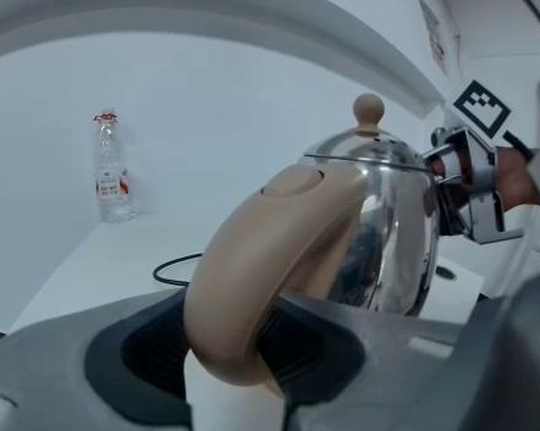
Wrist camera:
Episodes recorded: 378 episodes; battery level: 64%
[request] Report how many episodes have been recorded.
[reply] 378 episodes
[request] What's the depth of the spot at pixel (199, 136) in this frame?
[reply] Approx. 18.9 inches.
[request] Please tell me the depth of the spot at pixel (139, 64) as seen from the camera.
[reply] Approx. 12.9 inches.
[request] How far is the beige handle @ (263, 254) from where the picture was taken?
[reply] Approx. 2.9 inches.
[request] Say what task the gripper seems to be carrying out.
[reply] Gripping a kettle by its handle
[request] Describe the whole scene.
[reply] A gripper with dark pads is around the beige handle of a shiny metal kettle with a round knob on its lid. A clear plastic bottle with a red and white label stands on a white surface at the left, near a thin black cable. At the right, there is another metal device with a black and white square marker, and the walls behind are pale.
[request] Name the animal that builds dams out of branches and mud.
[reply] Beaver
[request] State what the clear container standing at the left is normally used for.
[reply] Holding water or other drinks
